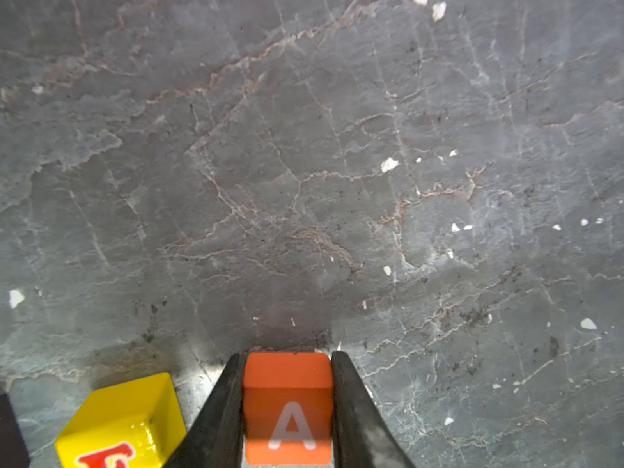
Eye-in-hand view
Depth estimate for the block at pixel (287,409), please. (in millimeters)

About 81 mm.

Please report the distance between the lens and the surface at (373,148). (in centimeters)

I'd estimate 9.6 cm.

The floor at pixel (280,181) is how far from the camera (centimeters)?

9.2 cm, roughly.

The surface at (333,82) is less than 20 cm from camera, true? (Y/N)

Y

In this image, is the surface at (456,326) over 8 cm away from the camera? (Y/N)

Y

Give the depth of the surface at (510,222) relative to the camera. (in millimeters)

That's 114 mm.

